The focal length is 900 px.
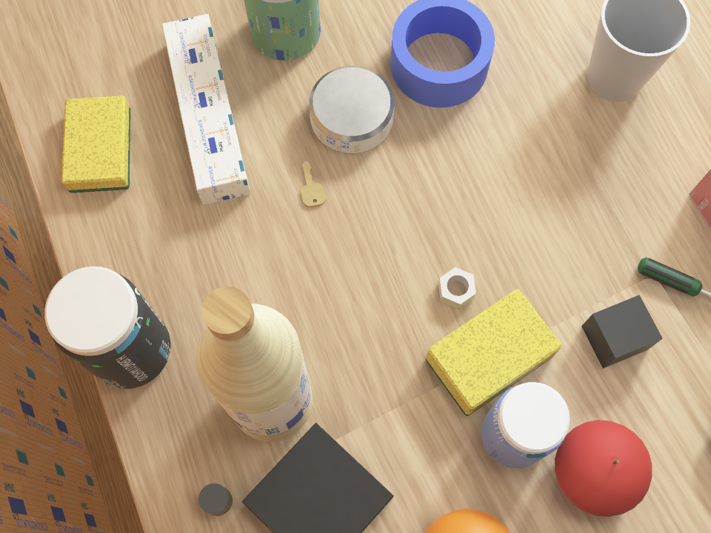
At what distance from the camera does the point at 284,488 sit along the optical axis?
77.5cm

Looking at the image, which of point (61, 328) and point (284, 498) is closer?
point (61, 328)

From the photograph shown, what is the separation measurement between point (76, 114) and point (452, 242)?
0.394 meters

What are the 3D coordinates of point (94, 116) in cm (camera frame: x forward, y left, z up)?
(89.5, 26.0, 14.9)

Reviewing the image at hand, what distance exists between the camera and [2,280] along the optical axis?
5.112ft

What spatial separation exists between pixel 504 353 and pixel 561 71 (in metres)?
0.325

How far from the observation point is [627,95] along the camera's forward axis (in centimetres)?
91.2

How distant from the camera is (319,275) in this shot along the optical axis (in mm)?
868

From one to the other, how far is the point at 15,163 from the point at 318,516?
4.504 ft

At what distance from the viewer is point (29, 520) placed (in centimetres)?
121.9

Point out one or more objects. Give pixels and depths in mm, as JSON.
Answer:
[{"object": "jar", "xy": [107, 327], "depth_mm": 708}]

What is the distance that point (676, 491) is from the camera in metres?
0.800

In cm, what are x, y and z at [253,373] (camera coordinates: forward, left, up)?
(61.3, 7.0, -7.3)

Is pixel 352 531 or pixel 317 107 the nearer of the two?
pixel 352 531

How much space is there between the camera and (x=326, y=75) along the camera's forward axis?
0.900m

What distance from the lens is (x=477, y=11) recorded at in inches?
35.73

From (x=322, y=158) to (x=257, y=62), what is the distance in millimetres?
131

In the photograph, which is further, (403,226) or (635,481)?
(403,226)
